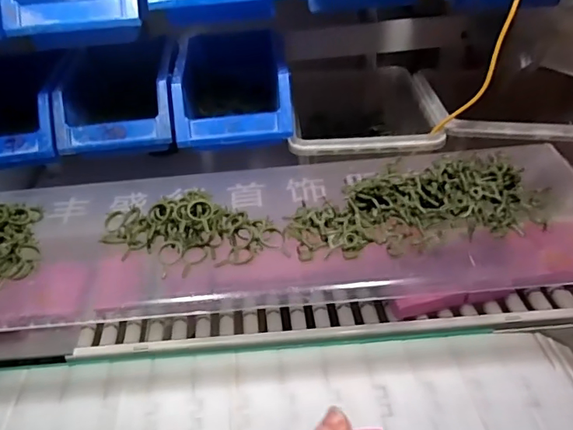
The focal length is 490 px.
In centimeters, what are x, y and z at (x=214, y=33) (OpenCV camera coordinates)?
(-8.9, -22.4, 58.8)

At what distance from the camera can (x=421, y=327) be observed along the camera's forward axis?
463 mm

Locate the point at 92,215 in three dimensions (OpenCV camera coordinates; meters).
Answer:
(-0.186, 0.000, 0.453)

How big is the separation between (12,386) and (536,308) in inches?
19.12

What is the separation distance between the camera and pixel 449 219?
0.421 meters

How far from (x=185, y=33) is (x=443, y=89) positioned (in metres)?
0.364

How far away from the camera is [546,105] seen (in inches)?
23.85

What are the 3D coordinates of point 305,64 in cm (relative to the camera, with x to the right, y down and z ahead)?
(2.4, -19.9, 64.2)

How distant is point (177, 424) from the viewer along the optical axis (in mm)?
394

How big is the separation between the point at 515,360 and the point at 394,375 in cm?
10.4

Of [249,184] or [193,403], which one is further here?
[249,184]

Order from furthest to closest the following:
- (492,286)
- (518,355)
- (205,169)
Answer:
(205,169) → (492,286) → (518,355)

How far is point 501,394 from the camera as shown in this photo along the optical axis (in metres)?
0.416

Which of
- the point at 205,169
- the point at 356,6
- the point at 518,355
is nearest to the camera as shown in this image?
the point at 518,355

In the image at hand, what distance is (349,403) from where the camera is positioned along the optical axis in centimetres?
40.8

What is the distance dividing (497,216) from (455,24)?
29.8 cm

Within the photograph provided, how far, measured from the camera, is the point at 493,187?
437 millimetres

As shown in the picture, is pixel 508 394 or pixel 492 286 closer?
pixel 508 394

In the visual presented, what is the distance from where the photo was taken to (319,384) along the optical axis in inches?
16.53

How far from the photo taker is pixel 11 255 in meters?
0.401

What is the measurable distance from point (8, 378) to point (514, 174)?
482 millimetres

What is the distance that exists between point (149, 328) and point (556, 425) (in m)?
0.351

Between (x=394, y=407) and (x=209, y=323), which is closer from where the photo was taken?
(x=394, y=407)
